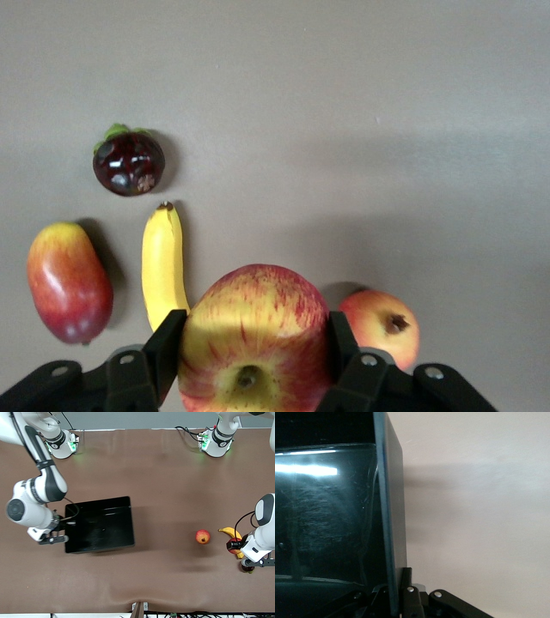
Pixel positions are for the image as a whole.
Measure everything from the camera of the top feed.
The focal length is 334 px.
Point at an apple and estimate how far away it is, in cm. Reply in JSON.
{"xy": [253, 339], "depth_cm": 12.2}
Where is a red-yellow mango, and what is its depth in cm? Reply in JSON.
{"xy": [70, 281], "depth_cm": 30.2}
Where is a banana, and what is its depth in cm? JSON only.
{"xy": [163, 264], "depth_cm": 31.5}
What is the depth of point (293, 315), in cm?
12.7
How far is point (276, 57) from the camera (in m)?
0.314
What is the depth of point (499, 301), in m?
0.350
